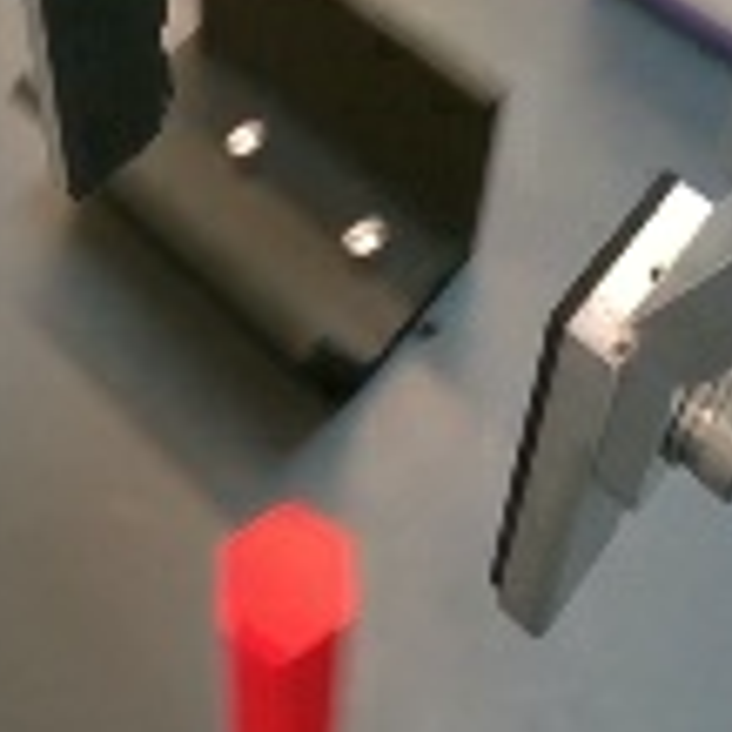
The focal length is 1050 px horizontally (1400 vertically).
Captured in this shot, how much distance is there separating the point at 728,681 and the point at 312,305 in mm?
141

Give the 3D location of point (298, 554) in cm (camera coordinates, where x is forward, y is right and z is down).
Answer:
(17.0, -1.1, 2.3)

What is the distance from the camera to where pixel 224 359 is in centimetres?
31.8

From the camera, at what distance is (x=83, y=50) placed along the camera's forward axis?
153 millimetres

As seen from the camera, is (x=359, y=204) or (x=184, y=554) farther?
(x=359, y=204)

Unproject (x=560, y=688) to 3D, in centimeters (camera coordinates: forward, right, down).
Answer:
(27.4, 5.0, 6.3)

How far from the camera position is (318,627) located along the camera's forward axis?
0.164m

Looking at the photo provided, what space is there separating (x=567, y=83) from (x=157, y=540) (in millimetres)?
199

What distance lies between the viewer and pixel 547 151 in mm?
374

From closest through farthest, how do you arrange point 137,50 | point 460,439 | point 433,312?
point 137,50
point 460,439
point 433,312

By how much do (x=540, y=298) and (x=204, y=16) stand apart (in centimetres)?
13.7

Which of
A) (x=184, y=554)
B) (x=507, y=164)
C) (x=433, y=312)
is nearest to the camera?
(x=184, y=554)

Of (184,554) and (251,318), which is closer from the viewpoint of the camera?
(184,554)

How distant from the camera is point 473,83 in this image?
0.314 meters

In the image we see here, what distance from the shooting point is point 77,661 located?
264 mm

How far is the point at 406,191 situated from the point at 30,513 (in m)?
0.142

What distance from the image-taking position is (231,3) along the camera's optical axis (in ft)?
1.184

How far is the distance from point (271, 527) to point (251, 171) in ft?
0.624

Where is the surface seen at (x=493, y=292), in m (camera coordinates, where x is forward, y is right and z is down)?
(0.340, 0.039, -0.017)

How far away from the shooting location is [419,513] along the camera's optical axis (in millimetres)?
297

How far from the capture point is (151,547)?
284 millimetres

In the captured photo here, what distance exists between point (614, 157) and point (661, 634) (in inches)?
5.45
